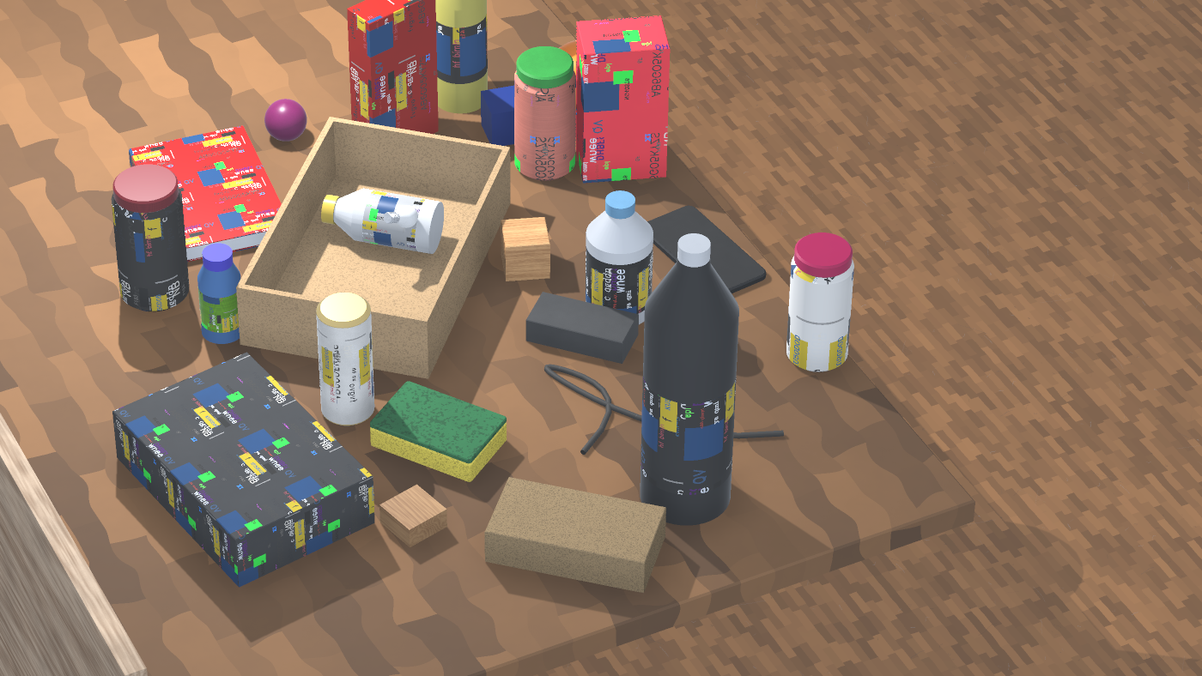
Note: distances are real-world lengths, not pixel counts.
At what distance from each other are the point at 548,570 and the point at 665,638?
924 millimetres

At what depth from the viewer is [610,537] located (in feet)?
11.072

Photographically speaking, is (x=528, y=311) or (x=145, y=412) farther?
(x=528, y=311)

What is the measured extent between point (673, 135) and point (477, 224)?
1394 mm

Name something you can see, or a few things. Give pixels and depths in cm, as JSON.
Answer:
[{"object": "box", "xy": [394, 63], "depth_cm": 382.4}]

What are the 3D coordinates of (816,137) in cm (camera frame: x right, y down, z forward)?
(30.5, -28.3, 506.7)

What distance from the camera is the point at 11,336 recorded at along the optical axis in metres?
3.652

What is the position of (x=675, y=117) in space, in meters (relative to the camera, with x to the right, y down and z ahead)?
(0.106, -0.314, 5.100)

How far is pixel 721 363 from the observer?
332.9 centimetres

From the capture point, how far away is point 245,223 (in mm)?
3769

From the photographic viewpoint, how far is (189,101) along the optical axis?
396.6 cm

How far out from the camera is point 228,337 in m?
3.643

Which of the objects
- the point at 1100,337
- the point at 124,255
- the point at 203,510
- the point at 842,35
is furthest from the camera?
the point at 842,35

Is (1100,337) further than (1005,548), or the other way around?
(1100,337)

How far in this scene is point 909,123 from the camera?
5096 mm

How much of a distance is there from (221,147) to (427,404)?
0.494m

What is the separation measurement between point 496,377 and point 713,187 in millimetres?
1411

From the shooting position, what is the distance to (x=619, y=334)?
3.622 meters
